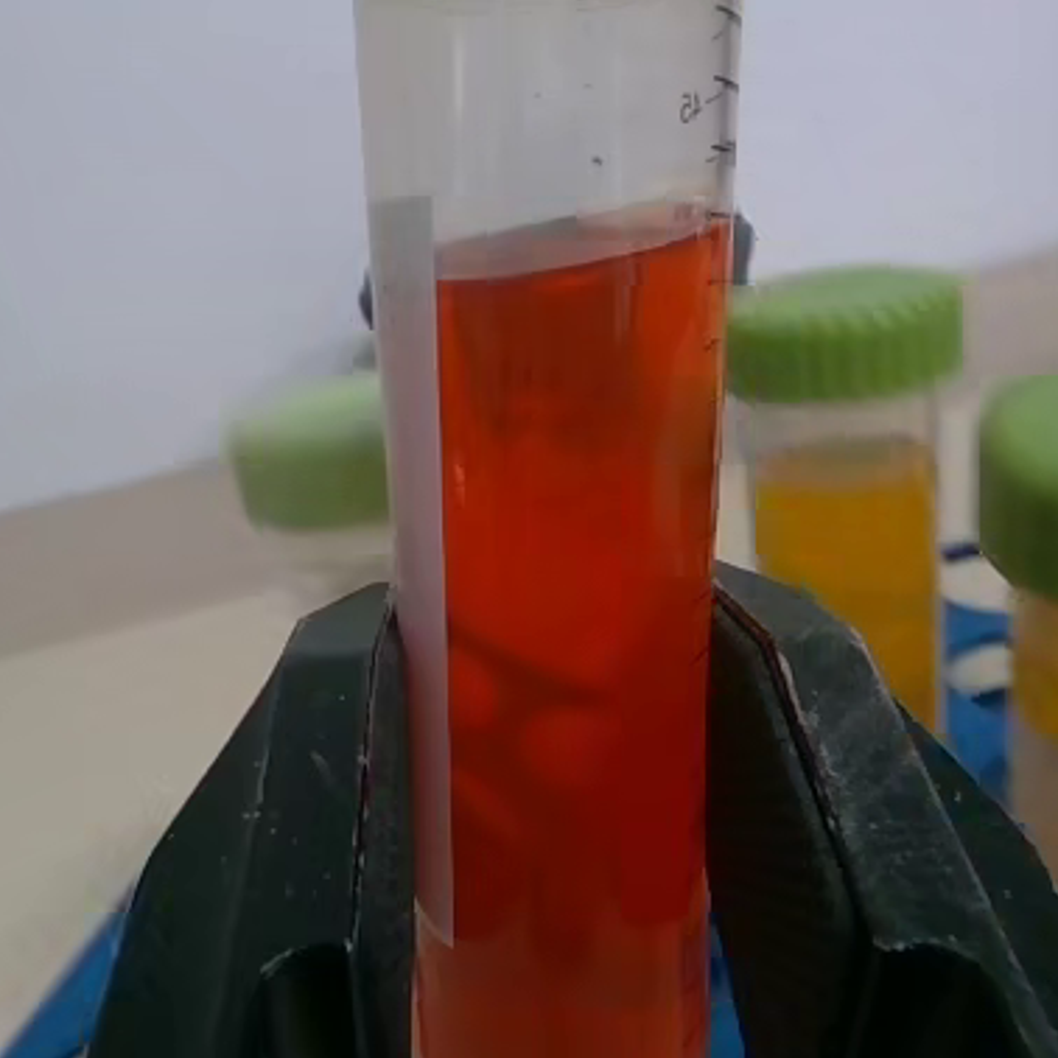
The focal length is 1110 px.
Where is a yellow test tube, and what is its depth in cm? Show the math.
Pixel: (843, 354)
Opposite edges: (751, 499), (936, 499)
Span in the image = 936 - 751 = 185 px
Real span: about 2.8 cm
Depth = focal length * real span / span in the image = 1110 * 2.8 / 185 = 16.8 cm
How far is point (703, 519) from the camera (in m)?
0.08
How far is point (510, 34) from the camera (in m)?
0.07
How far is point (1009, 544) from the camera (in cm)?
10.2
